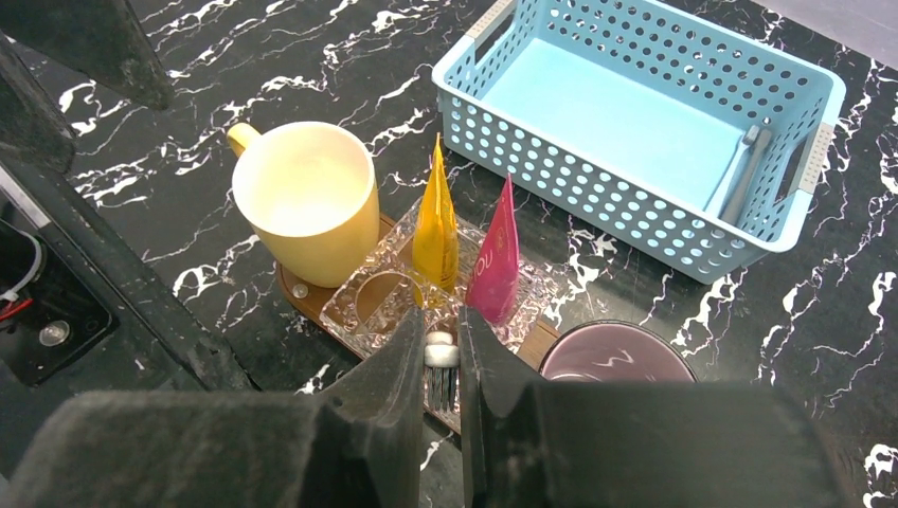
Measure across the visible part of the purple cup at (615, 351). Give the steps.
Physical span ~ 7.0 cm
Edge pixels: (546, 351), (676, 351)
Apparent span = 676 - 546 = 130 px
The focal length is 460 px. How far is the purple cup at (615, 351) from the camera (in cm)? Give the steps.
Depth = focal length * physical span / apparent span = 460 * 7.0 / 130 = 24.8 cm
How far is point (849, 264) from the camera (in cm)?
40.2
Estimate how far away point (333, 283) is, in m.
0.319
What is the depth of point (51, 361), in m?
0.335
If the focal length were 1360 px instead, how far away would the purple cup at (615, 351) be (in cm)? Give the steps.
Depth = focal length * physical span / apparent span = 1360 * 7.0 / 130 = 73.2 cm
